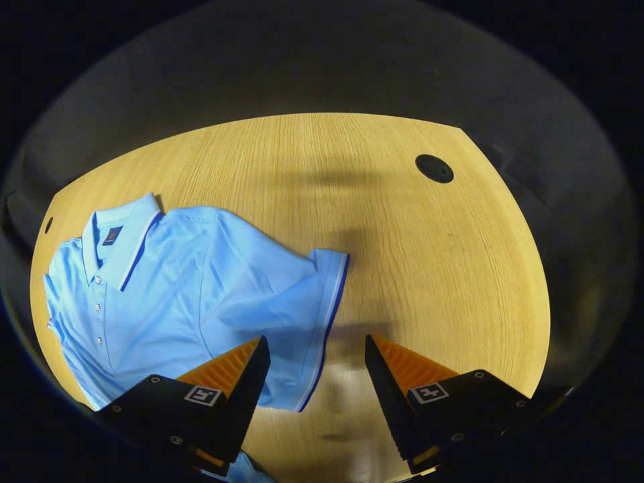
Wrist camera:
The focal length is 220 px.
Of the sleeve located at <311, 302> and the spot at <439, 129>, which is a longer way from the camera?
spot at <439, 129>
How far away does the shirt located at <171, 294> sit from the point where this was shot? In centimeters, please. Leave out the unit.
15.4
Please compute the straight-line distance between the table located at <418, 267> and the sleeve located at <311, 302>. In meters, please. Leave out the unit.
0.097
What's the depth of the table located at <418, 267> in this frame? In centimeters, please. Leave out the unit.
17.1
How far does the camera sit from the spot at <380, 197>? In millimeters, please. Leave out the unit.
200
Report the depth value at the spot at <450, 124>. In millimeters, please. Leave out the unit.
274
